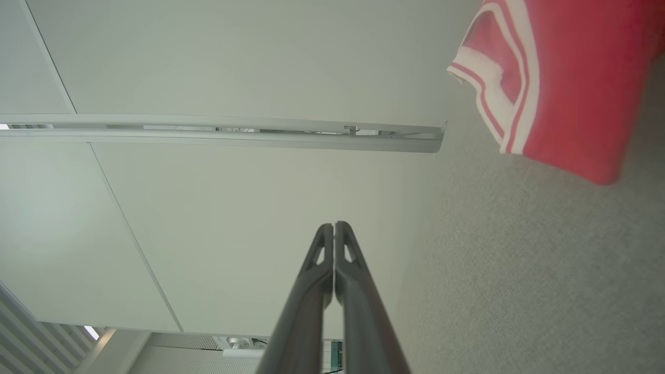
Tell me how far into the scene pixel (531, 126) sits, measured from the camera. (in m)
0.130 m.
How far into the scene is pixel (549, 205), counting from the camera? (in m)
0.161 m.
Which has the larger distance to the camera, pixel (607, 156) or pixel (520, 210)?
Pixel (520, 210).
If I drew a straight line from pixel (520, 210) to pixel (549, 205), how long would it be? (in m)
0.027 m.
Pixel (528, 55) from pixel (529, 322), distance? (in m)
0.176 m.
